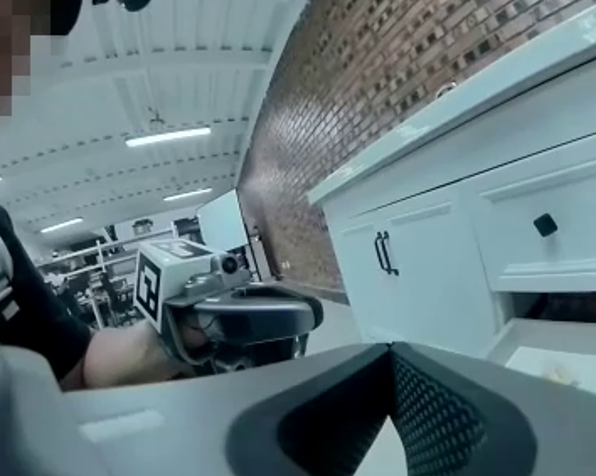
how far away is the spot at pixel (256, 359) from the camera in this shot
That's 26 cm.
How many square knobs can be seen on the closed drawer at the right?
There is one square knob on it.
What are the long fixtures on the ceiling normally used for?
They are used to light the room.
How far does the open drawer near (576, 354) lie from the point of view of this shot?
Around 23 cm.
What's the depth to the spot at pixel (292, 84)?
213 cm from the camera.
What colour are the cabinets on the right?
White
Checking: how far is the spot at pixel (586, 169) from my camera right now?
About 17 cm from the camera.
